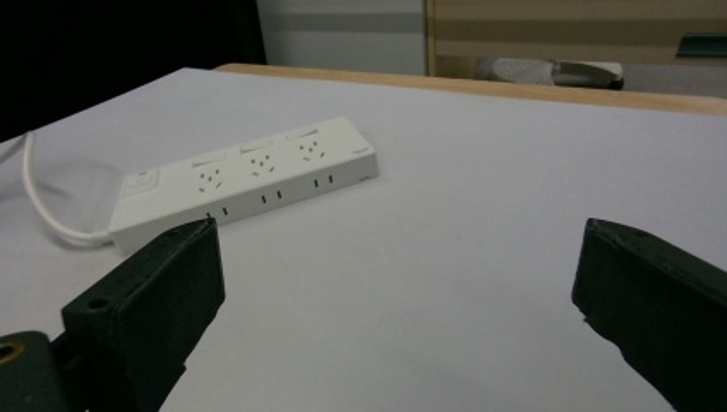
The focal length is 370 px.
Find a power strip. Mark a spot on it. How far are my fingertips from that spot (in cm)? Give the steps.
Where the fingertips would meet: at (392, 227), depth ≈ 11.2 cm
Power strip: at (246, 179), depth ≈ 30.2 cm
Ahead = object depth - fingertip depth = 30.2 - 11.2 = 19.0 cm
Right of the fingertips ≈ -10.3 cm
Down from the fingertips ≈ -2.8 cm
Distance = √(ahead² + right² + down²) = √(19.0² + (-10.3)² + (-2.8)²) = 21.8 cm
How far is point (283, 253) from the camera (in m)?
0.262
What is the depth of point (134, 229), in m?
0.274
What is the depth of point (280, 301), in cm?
22.8
